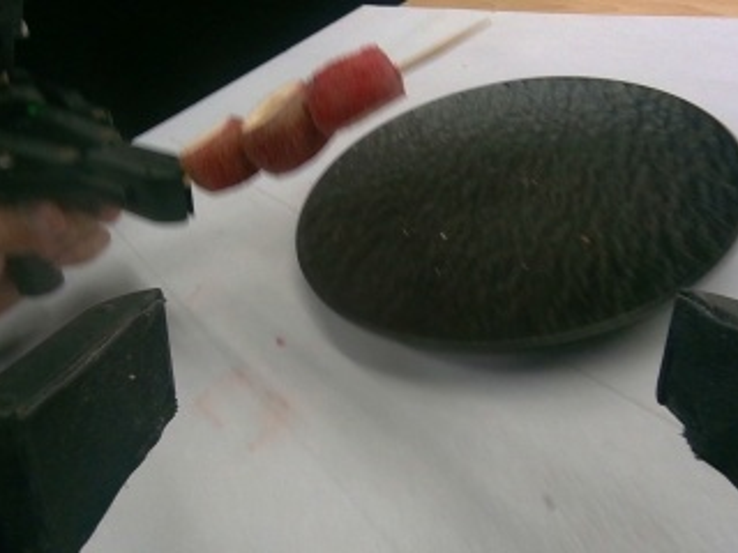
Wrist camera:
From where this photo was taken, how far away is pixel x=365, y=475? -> approx. 18.3 cm
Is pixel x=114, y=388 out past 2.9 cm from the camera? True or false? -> true
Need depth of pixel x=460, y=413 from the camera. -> approx. 19.0 cm
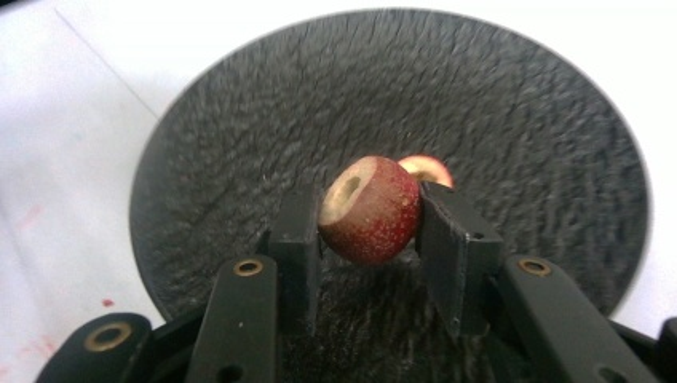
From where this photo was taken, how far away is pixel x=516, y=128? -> approx. 15.6 cm
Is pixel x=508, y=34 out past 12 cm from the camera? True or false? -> true
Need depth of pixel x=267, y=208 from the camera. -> approx. 15.1 cm
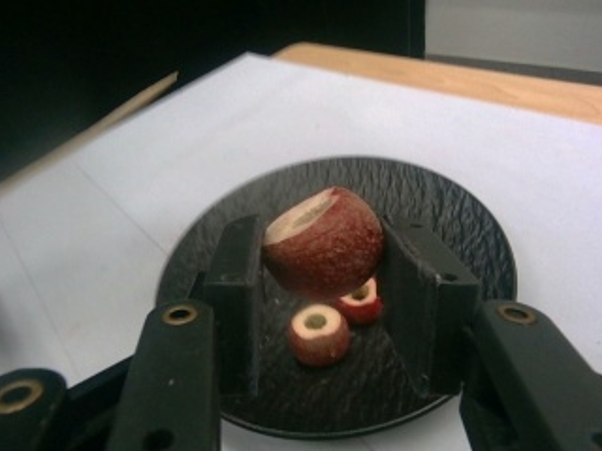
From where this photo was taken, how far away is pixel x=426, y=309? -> approx. 7.4 cm
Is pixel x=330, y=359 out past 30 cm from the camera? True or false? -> false
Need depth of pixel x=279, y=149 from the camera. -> approx. 39.6 cm
